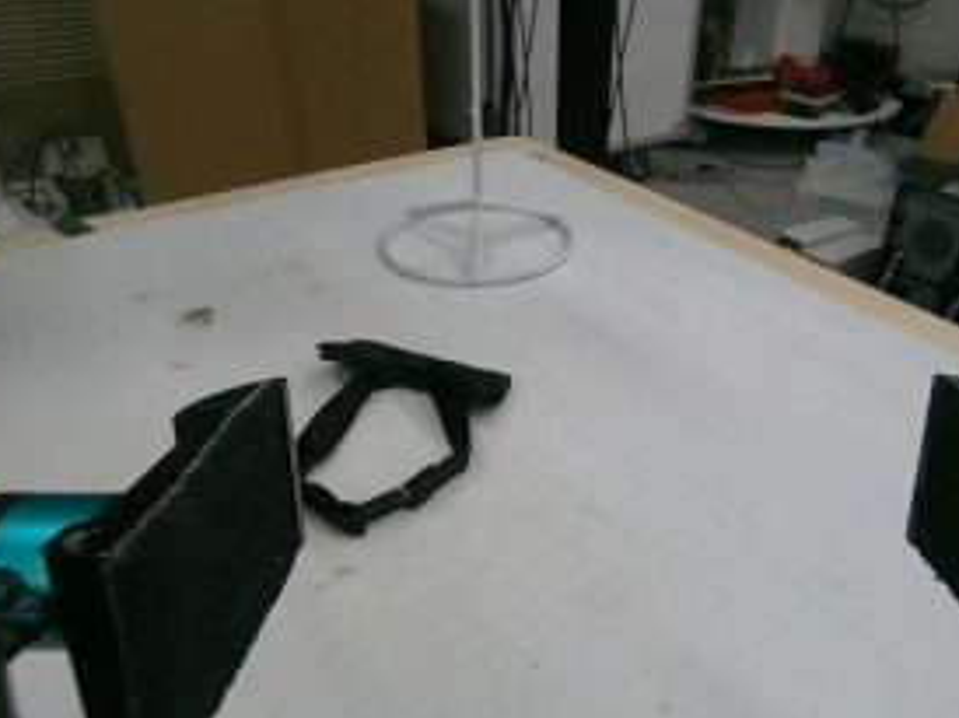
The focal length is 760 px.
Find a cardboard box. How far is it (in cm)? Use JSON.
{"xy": [264, 57], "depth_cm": 186.4}
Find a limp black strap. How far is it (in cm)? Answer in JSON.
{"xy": [460, 387], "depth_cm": 37.0}
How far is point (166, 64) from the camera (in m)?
1.789
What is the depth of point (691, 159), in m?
2.742
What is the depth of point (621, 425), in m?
0.367
